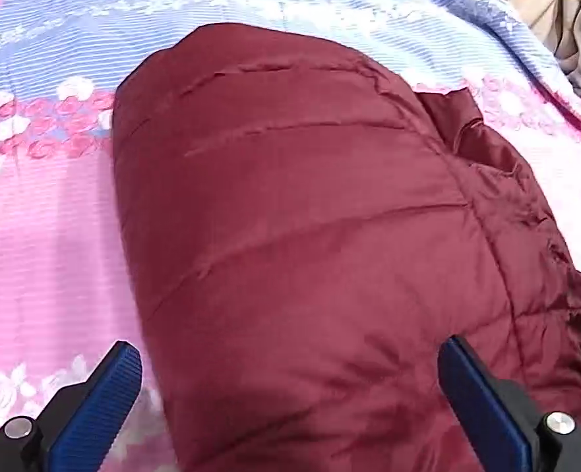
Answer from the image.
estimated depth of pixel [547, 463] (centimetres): 6
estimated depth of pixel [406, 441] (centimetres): 12
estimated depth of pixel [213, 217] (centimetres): 16
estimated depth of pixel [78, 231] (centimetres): 24
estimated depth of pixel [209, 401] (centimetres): 12
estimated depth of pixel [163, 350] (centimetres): 15
